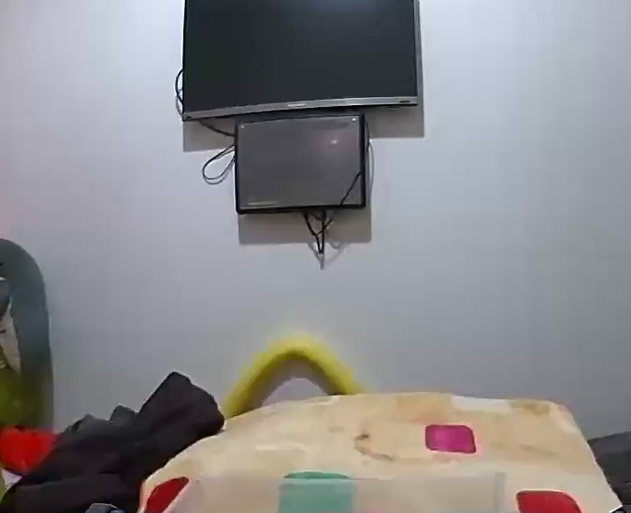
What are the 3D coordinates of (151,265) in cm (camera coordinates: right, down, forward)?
(-54.6, 1.8, 178.8)

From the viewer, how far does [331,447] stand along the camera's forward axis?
80.6 cm

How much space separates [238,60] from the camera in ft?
5.395

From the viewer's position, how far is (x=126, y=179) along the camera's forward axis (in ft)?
5.848

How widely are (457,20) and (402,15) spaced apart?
0.190 m

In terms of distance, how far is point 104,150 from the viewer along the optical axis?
1.786 m

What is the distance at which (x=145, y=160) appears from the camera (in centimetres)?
177.1

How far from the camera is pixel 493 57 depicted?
161.7 centimetres

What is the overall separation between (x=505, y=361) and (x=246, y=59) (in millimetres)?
1259

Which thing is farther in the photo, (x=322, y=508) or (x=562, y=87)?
(x=562, y=87)

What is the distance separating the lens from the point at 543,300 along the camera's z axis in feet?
5.401

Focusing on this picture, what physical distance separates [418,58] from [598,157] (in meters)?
0.649

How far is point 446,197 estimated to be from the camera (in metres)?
1.664

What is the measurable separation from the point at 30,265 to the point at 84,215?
0.856 feet

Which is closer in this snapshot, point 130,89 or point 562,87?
point 562,87

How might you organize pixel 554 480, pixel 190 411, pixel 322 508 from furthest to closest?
pixel 190 411 > pixel 554 480 > pixel 322 508

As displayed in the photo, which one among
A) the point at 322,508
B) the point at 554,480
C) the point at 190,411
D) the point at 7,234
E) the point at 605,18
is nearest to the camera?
the point at 322,508

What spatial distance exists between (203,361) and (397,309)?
2.167ft

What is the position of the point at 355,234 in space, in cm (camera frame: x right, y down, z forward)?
(12.2, -6.8, 170.4)

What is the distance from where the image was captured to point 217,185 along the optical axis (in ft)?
5.734

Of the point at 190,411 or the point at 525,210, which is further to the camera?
the point at 525,210

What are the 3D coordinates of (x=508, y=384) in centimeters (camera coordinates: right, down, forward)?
(62.7, 40.4, 167.7)

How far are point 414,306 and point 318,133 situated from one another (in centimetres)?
61.1
